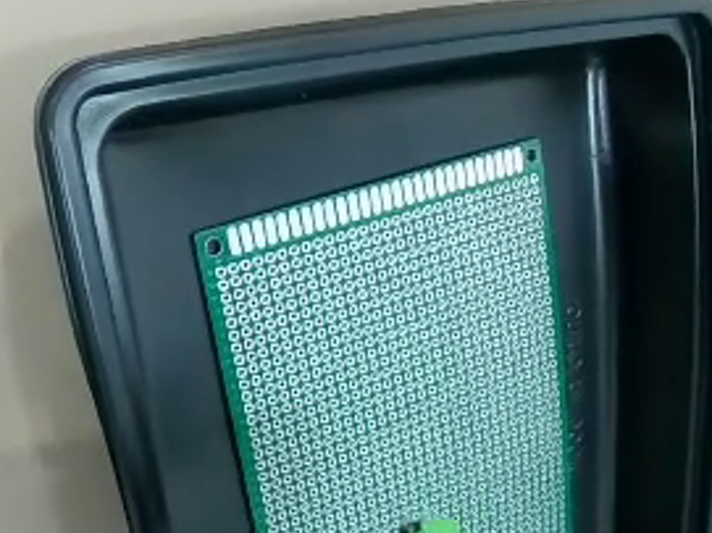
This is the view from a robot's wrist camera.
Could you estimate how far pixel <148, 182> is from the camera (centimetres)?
16 cm from the camera.
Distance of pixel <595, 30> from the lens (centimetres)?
17 cm, roughly.
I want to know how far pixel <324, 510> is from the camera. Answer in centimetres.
Maybe 19 cm.
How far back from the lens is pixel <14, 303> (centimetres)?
The depth is 16 cm.
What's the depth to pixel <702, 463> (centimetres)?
21 cm or so.
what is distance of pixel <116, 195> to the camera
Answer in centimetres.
16 cm.
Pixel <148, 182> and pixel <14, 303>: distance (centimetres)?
Around 3 cm, point to point.
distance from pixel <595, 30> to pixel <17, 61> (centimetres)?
I'd say 11 cm.
